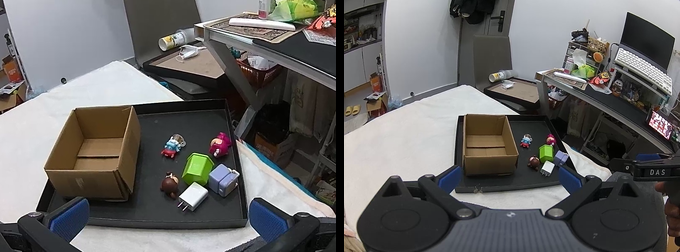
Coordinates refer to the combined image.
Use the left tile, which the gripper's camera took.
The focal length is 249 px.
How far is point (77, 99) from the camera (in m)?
0.787
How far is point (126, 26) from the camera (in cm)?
178.1
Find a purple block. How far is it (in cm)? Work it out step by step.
Location: (223, 179)
Edge pixels: (215, 192), (230, 168)
Apparent size = √((230 - 215)² + (192 - 168)²) = 28 px
Real size ≈ 5.3 cm
Depth = focal length · real size / apparent size = 249 · 5.3 / 28 = 47.1 cm
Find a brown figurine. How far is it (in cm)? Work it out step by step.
Location: (170, 182)
Edge pixels: (166, 195), (174, 175)
Apparent size = √((174 - 166)² + (195 - 175)²) = 22 px
Real size ≈ 4.1 cm
Depth = focal length · real size / apparent size = 249 · 4.1 / 22 = 46.4 cm
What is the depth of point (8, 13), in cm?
123.4
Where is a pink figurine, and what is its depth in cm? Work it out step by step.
Location: (219, 145)
Edge pixels: (213, 138), (228, 154)
Apparent size = √((228 - 213)² + (154 - 138)²) = 22 px
Real size ≈ 4.5 cm
Depth = focal length · real size / apparent size = 249 · 4.5 / 22 = 50.9 cm
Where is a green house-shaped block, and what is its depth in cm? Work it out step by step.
Location: (195, 168)
Edge pixels: (194, 182), (203, 154)
Apparent size = √((203 - 194)² + (182 - 154)²) = 29 px
Real size ≈ 5.6 cm
Depth = focal length · real size / apparent size = 249 · 5.6 / 29 = 48.1 cm
